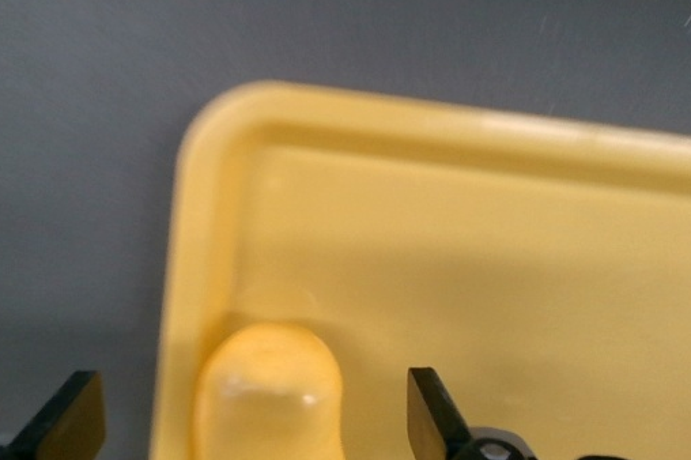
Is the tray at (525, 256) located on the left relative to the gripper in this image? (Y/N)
N
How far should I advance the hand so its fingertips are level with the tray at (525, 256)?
Something like 85 millimeters.
